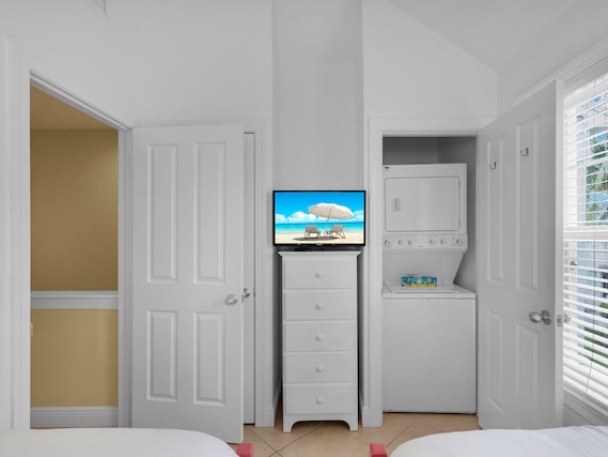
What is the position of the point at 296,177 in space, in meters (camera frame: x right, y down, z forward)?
(-0.06, -0.43, 2.84)

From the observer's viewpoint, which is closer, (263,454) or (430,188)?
(263,454)

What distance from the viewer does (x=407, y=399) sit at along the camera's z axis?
2.39 meters

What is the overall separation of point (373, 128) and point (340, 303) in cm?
121

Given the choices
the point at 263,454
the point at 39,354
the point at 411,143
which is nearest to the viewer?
the point at 263,454

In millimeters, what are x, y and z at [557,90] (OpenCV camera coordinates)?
(1149, -626, 1490)

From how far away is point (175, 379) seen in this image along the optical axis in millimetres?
2200

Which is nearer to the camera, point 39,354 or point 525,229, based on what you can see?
point 525,229

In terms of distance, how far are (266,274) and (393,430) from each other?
135cm

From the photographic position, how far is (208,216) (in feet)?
7.09

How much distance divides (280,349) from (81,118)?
8.21 ft

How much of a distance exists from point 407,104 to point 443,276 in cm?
138

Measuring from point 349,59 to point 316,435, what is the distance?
281 cm

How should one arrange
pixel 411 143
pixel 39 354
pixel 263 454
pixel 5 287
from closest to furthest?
pixel 5 287, pixel 263 454, pixel 39 354, pixel 411 143

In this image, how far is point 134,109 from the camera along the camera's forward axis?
2292 mm

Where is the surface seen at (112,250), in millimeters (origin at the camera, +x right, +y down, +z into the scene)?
(-1765, 206, 3177)

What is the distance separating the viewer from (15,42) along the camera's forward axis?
4.64 ft

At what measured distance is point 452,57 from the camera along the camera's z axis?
90.2 inches

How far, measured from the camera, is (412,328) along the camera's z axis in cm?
239

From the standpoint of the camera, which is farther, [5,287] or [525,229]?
[525,229]

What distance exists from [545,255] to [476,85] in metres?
1.33

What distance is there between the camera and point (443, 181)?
2.47m

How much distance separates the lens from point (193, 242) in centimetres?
217
